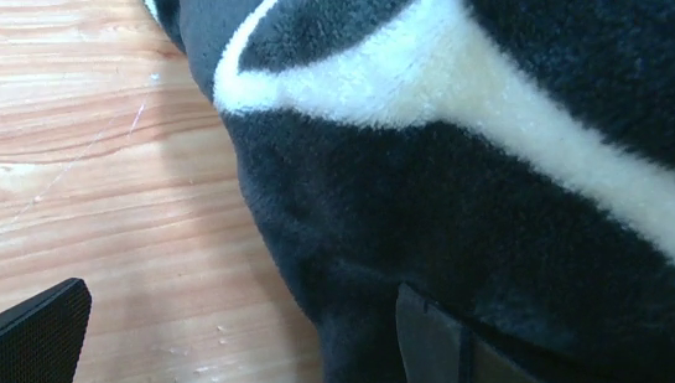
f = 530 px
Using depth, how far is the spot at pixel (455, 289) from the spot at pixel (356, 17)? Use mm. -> ~55mm
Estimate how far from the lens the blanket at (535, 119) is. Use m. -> ~0.081m
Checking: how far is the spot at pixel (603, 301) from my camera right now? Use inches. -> ~3.3in
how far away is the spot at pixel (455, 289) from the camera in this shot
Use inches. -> ~4.2in
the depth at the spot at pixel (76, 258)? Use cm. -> ~17.8cm
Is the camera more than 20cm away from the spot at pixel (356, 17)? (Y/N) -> N
